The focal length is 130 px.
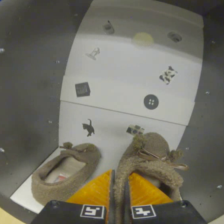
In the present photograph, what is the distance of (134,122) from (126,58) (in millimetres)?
186

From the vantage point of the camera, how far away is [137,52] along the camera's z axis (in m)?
0.294

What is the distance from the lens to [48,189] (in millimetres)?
128

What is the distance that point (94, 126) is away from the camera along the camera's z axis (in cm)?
34.0

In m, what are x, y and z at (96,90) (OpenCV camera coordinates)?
(-0.038, -0.061, 0.319)

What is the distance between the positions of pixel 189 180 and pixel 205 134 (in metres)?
0.120

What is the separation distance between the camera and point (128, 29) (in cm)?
28.3

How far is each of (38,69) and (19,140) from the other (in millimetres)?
153

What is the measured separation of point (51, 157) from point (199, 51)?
1.758 ft

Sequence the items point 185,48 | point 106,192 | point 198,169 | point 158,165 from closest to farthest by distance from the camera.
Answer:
point 106,192
point 158,165
point 198,169
point 185,48

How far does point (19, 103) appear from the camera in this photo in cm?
17.9

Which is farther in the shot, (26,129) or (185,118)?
(185,118)

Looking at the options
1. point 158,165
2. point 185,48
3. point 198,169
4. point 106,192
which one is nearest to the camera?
point 106,192

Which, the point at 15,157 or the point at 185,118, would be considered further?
the point at 185,118

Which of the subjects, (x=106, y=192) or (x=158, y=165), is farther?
(x=158, y=165)

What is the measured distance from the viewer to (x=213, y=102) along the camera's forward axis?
213mm

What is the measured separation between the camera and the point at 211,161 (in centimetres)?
17.0

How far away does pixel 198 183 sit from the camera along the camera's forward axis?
17.9 cm

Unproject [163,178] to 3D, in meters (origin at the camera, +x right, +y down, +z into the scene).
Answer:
(0.060, 0.088, 0.127)

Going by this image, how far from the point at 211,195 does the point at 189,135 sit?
180mm

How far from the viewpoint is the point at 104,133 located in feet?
1.120

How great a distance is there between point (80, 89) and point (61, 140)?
18.5 cm

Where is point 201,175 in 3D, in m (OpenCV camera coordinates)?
(0.173, 0.138, 0.182)
